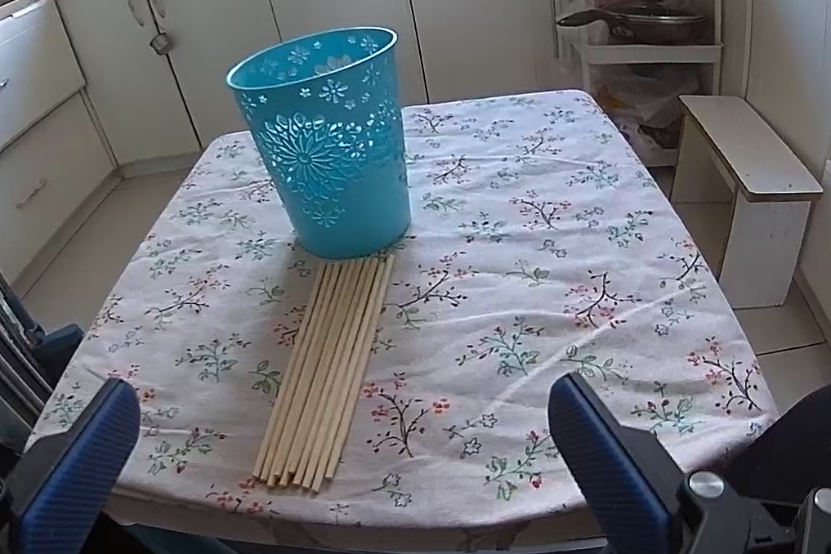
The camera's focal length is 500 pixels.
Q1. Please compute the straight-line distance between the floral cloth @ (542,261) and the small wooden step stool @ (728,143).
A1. ~64.9 centimeters

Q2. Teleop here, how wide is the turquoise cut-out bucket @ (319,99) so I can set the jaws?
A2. ~10.6 centimeters

